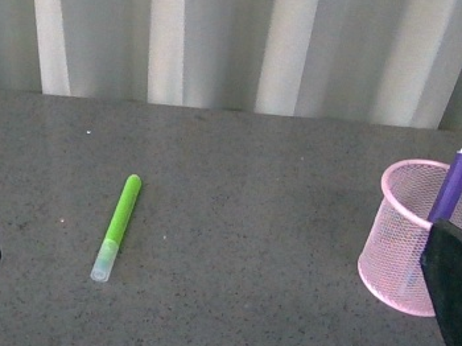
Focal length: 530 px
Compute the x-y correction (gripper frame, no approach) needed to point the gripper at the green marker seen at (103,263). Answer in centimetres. You'd move 5.5 cm left and 25.1 cm down.
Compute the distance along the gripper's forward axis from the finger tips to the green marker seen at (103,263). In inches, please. Still 9.9 in.
